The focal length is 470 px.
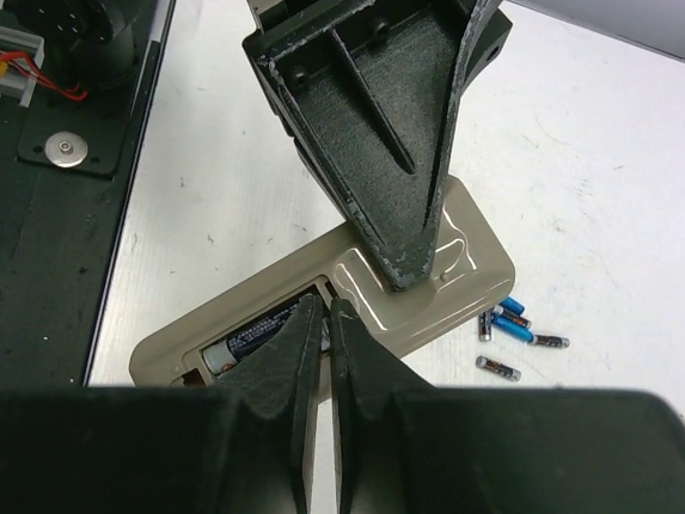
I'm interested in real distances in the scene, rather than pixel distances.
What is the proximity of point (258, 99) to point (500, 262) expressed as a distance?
0.33 m

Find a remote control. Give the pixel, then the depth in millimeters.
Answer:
(479,265), 148 millimeters

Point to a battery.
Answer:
(246, 344)

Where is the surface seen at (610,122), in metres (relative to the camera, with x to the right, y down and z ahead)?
(0.322, -0.162, 0.566)

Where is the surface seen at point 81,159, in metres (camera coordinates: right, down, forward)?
(-0.199, -0.074, 0.352)

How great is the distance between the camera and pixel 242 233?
1.265ft

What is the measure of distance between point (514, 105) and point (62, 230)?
1.515 ft

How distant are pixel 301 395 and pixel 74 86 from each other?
37.4 centimetres

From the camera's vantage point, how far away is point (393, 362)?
0.09 m

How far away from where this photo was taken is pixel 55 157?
13.60 inches

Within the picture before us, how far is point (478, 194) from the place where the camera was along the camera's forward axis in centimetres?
47.4

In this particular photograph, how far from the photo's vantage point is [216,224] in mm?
381

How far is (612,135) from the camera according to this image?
56.1 cm

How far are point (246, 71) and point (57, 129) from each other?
6.56 inches

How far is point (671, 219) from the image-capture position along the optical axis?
0.56 metres

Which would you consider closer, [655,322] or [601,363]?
[601,363]

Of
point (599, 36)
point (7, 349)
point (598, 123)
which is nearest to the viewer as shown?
point (7, 349)

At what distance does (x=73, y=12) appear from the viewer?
269 mm

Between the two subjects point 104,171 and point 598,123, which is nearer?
point 104,171
